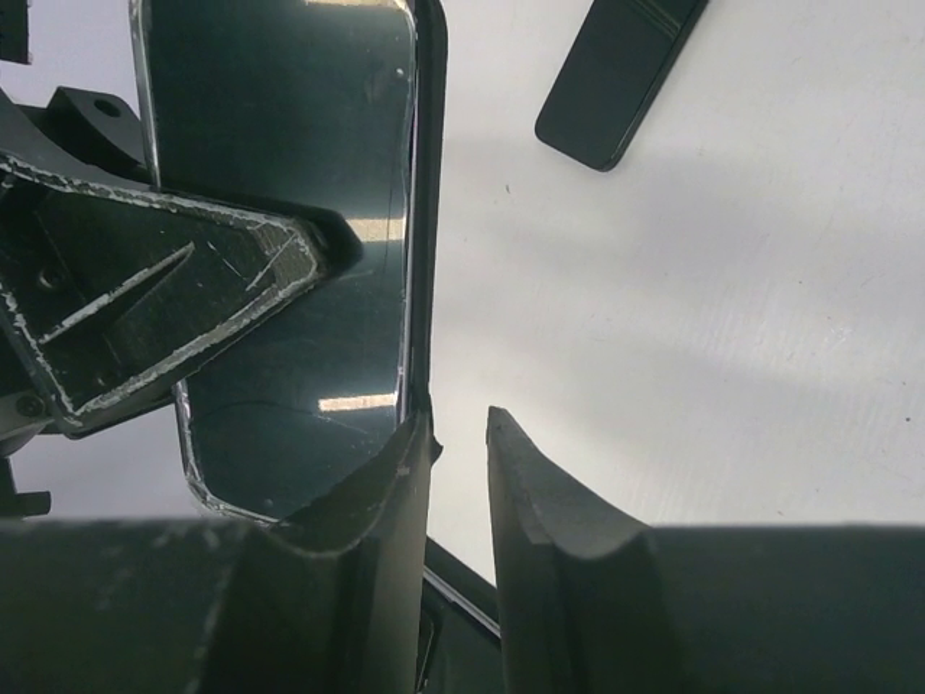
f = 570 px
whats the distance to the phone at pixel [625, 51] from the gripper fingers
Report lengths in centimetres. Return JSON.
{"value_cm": 28.4}
